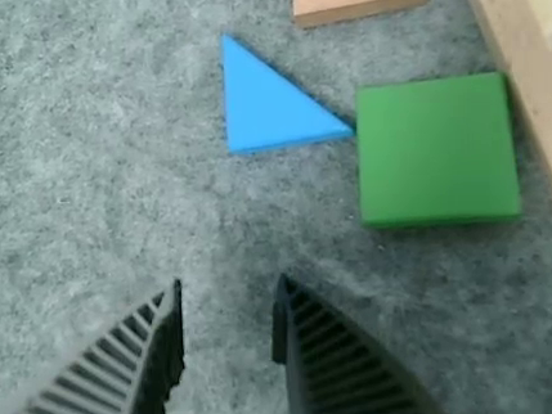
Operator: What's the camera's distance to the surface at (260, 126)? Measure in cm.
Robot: about 14.2 centimeters
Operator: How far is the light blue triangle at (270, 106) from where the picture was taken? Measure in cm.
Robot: about 14.3 centimeters
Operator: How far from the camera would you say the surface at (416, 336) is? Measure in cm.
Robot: about 12.8 centimeters
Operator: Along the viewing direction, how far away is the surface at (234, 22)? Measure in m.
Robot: about 0.153 meters
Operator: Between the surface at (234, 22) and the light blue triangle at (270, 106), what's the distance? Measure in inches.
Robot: about 1.1 inches
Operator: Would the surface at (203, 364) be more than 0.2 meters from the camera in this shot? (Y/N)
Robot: N
